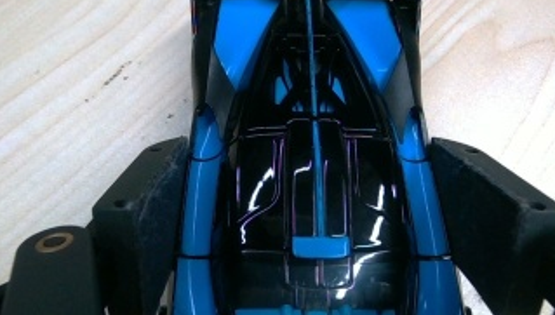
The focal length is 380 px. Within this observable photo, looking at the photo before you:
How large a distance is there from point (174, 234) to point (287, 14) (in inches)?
2.32

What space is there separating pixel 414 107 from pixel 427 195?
2.2cm

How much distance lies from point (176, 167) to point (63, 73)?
0.084 metres

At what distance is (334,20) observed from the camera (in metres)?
0.093

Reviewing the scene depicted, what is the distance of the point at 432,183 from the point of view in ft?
0.286

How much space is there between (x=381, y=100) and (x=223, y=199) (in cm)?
4.4

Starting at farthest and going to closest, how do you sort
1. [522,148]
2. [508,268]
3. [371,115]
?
[522,148] > [371,115] > [508,268]

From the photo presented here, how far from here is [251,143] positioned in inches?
3.39

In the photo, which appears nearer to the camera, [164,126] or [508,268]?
[508,268]

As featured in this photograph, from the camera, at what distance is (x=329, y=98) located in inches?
3.54

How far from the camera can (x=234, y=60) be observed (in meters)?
0.091

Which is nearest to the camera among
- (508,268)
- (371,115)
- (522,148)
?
(508,268)

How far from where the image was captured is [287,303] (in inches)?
3.06

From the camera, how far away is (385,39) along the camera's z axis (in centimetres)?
9.3

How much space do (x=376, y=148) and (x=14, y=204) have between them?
0.117 metres

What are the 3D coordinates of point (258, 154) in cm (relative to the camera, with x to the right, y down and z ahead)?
(-0.4, -0.1, 8.5)

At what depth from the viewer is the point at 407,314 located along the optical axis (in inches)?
3.05

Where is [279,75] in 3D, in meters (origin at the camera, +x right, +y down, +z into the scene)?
(0.000, -0.020, 0.091)

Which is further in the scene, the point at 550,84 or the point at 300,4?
the point at 550,84

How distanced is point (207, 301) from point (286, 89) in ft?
0.163

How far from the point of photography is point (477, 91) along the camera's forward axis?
0.135 meters

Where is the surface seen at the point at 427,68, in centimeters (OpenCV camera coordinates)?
(5.5, -3.3, 13.7)

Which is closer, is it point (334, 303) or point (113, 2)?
point (334, 303)
